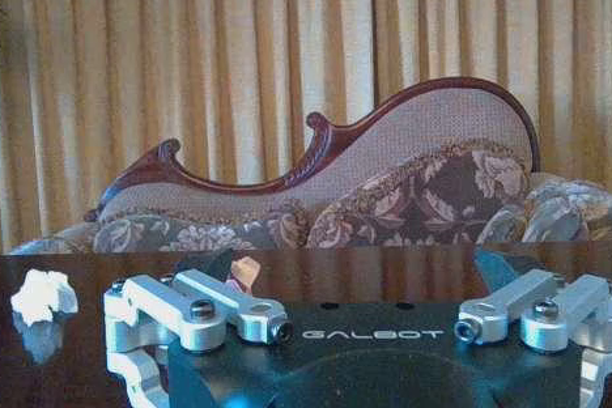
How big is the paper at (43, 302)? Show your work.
Physical size ≈ 5.6 cm
Edge pixels: (33, 270), (50, 321)
Apparent size = √((50 - 33)² + (321 - 270)²) = 54 px
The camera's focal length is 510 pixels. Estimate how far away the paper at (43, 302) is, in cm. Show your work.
Distance = focal length · physical size / apparent size = 510 · 5.6 / 54 = 52.9 cm
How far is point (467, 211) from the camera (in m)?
1.60
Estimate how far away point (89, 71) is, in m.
2.48
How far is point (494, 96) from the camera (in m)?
1.87
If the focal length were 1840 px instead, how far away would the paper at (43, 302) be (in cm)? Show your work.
Distance = focal length · physical size / apparent size = 1840 · 5.6 / 54 = 190.8 cm
